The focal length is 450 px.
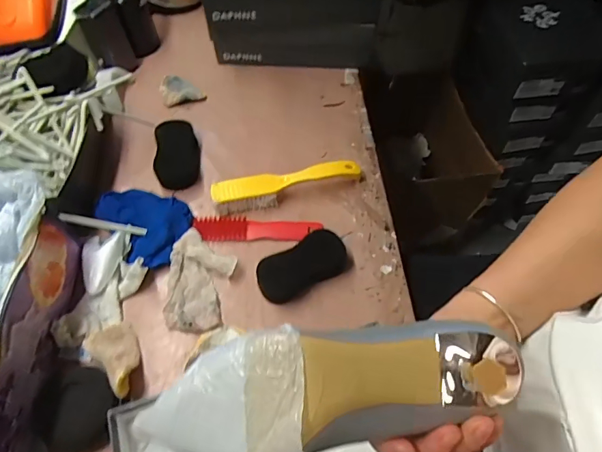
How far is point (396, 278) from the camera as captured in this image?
619mm

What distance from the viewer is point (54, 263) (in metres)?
0.55

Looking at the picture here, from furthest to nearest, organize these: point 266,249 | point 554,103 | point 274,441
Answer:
point 554,103
point 266,249
point 274,441

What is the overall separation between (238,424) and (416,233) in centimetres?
108.5

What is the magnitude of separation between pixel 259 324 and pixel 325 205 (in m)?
0.21

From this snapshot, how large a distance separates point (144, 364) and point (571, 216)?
500 millimetres

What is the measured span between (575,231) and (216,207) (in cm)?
47.1

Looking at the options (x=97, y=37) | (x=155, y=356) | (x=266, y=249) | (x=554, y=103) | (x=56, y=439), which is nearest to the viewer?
(x=56, y=439)

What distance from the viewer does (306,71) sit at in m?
0.82

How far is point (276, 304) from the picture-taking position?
59.9 cm

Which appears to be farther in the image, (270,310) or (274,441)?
(270,310)

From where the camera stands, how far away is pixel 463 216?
124.5 cm

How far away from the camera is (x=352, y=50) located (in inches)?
34.47

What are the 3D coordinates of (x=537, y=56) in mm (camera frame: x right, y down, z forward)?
(472, -339, 890)

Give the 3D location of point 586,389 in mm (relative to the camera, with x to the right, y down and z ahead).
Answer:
(182, 104, 284)

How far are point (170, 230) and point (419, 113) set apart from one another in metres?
0.96

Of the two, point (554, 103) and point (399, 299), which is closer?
point (399, 299)

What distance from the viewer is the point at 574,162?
46.06 inches

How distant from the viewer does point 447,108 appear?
4.036 ft

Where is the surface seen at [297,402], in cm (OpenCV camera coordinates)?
(-0.2, 10.2, 25.8)

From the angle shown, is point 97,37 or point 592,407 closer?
point 592,407

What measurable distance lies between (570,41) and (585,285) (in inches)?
28.32

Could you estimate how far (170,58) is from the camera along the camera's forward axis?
87.7 cm
